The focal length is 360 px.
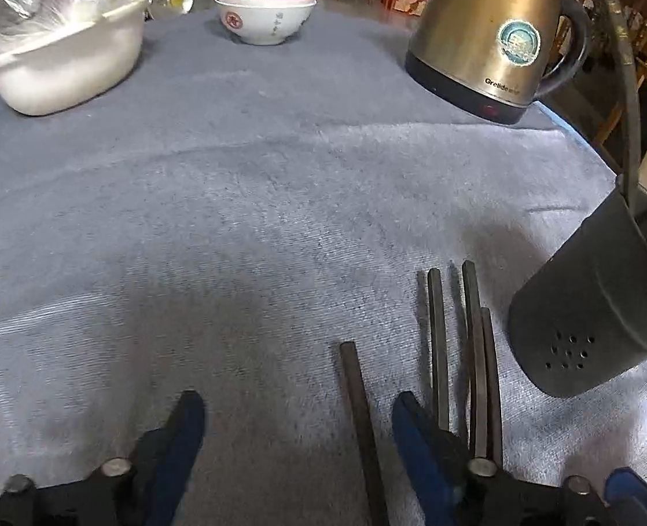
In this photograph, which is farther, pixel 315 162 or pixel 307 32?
pixel 307 32

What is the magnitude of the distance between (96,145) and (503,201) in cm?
30.8

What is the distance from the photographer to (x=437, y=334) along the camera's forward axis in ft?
0.538

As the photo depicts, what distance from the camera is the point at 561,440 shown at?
0.469 feet

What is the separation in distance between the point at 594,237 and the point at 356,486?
0.485ft

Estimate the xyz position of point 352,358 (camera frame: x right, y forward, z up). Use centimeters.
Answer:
(1.3, 15.1, -4.1)

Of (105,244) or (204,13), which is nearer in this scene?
(105,244)

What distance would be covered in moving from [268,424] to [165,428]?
0.177 ft

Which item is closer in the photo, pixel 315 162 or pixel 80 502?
pixel 80 502

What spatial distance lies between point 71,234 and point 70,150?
9.4 cm

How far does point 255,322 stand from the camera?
0.513 feet

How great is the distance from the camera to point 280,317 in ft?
0.524

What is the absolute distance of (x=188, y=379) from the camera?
0.444 ft

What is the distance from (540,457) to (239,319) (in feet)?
0.550

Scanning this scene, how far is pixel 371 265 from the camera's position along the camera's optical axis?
186 millimetres

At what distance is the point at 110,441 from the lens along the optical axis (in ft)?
0.368

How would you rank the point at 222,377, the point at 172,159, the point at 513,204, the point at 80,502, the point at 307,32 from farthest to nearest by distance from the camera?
the point at 307,32, the point at 513,204, the point at 172,159, the point at 222,377, the point at 80,502

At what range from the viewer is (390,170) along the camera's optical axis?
23.9 centimetres

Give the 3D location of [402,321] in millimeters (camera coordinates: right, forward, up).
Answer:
(39, 169, -28)

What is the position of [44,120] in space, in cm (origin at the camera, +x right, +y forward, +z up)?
(-24.6, 23.0, 14.0)

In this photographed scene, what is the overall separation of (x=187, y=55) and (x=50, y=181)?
0.215 meters

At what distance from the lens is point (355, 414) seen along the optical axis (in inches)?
5.40

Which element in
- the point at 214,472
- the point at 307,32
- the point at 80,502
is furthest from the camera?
the point at 307,32
